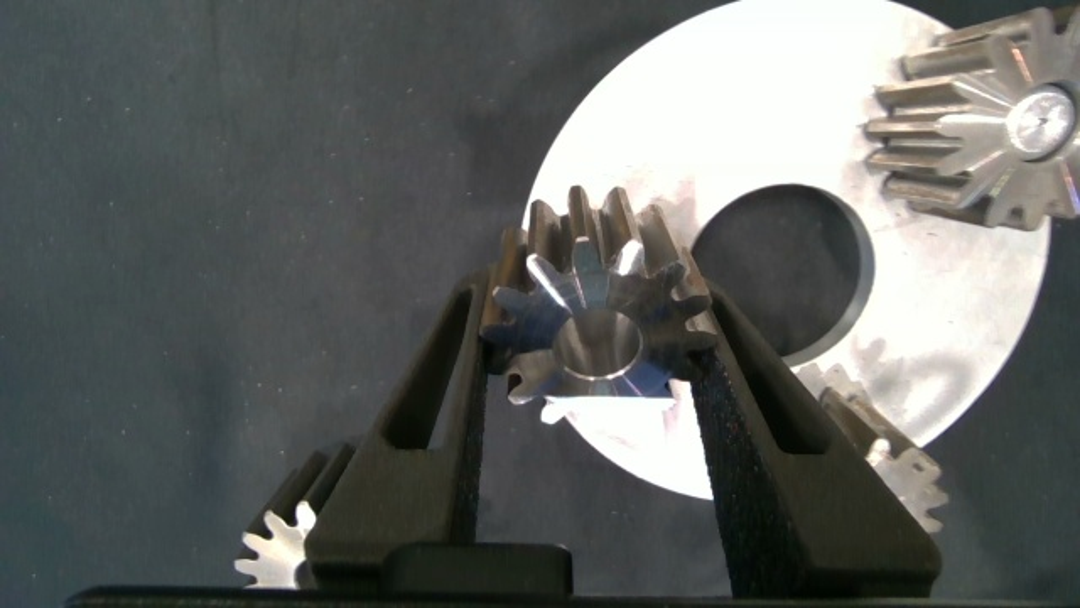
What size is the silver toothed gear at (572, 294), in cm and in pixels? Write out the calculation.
Physical size: about 3.9 cm
Endpoints: (490, 298), (705, 288)
Size in the image = sqrt((705 - 490)^2 + (298 - 288)^2) = 215 px
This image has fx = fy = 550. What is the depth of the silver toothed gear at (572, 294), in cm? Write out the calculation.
Depth = focal length * physical size / size in the image = 550 * 3.9 / 215 = 10.0 cm
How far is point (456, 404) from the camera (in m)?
0.084
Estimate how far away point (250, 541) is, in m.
0.147
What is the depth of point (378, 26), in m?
0.139
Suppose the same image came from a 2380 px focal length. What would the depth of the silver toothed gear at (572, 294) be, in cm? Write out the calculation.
Depth = focal length * physical size / size in the image = 2380 * 3.9 / 215 = 43.2 cm
